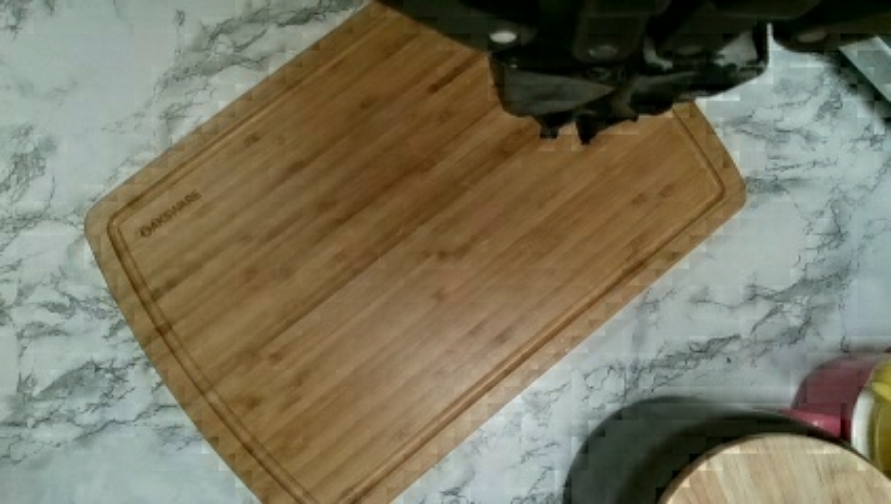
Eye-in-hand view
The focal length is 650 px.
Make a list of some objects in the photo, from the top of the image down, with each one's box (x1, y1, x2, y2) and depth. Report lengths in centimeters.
- wooden cutting board: [86, 6, 744, 502]; 46.3 cm
- red and yellow container: [786, 353, 891, 475]; 37.7 cm
- round wooden lid: [660, 435, 891, 504]; 31.3 cm

